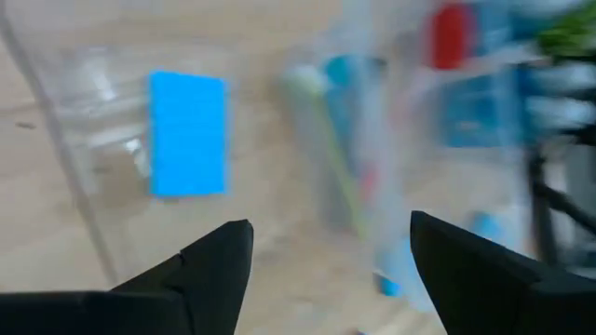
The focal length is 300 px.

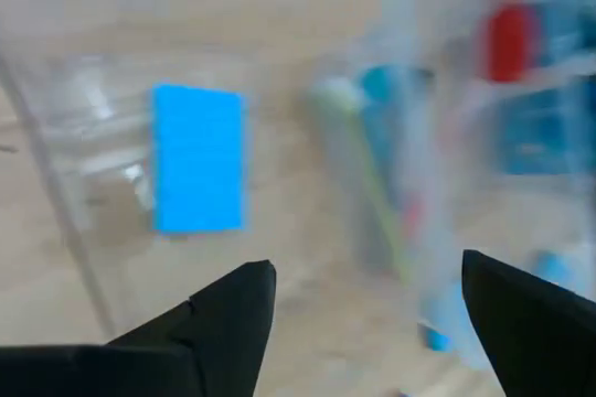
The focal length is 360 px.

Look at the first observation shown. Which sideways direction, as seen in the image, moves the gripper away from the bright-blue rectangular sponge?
right
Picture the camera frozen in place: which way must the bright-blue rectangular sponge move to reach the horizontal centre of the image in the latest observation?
right
